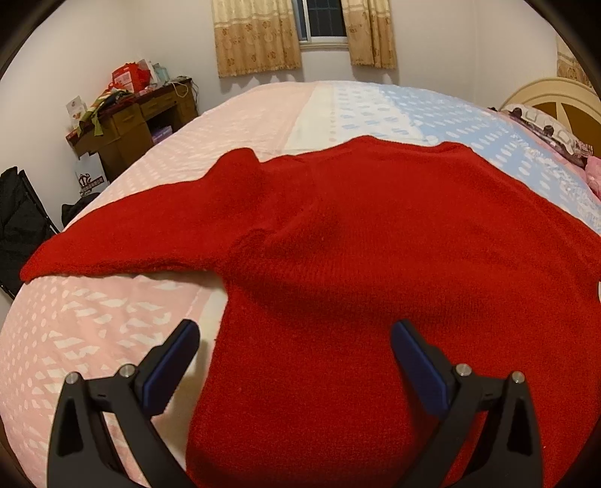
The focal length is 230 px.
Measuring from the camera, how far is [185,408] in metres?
0.091

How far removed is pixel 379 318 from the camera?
10.7cm

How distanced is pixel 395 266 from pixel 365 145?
19.8 cm

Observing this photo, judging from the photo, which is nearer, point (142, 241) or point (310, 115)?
point (142, 241)

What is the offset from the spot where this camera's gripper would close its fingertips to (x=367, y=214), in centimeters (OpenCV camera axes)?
(5.3, -6.5, 2.8)

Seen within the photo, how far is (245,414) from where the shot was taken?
0.084 meters

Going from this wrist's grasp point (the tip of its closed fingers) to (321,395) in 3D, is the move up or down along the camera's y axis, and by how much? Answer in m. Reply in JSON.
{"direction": "down", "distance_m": 0.027}

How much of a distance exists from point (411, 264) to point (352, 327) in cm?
5.3

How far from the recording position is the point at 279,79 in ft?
5.350

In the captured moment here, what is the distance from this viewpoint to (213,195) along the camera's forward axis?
0.641 ft

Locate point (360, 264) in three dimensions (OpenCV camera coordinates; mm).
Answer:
(38, 4, 128)

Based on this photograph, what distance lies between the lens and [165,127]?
60.84 inches

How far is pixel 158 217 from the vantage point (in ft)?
0.611

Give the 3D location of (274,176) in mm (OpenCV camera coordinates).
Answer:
(-19, -78, 213)

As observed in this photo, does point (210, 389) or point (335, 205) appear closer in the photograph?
point (210, 389)

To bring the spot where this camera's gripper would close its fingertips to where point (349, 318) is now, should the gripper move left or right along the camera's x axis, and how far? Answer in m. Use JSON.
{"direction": "right", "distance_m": 0.028}

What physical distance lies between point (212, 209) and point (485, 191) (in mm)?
269

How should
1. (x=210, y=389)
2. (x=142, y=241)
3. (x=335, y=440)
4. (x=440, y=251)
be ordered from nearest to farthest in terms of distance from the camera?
(x=335, y=440) < (x=210, y=389) < (x=440, y=251) < (x=142, y=241)

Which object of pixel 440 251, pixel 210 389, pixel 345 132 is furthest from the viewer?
pixel 345 132

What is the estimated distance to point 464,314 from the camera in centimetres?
9.7

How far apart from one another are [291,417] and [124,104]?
1757mm

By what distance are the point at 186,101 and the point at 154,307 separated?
89.32 inches

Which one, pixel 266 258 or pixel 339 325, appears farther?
pixel 266 258

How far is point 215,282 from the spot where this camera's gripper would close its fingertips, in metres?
0.056

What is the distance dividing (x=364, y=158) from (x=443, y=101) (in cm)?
80.2

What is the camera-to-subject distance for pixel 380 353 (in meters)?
0.099

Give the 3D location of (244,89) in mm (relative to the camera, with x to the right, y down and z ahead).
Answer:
(-463, -1576, 1714)
